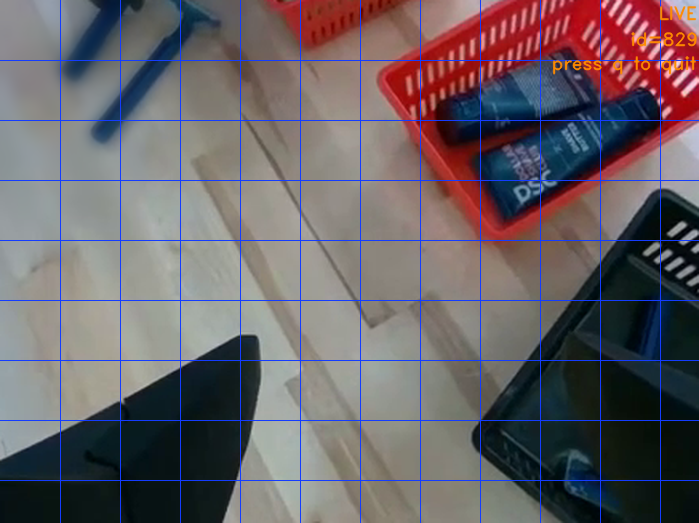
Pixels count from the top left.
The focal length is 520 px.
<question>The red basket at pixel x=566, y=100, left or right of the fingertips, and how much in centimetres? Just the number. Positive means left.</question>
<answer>-10.5</answer>
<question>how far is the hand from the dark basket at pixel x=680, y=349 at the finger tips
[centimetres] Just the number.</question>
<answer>23.1</answer>
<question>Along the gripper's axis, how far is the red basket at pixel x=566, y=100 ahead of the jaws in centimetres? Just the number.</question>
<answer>23.3</answer>
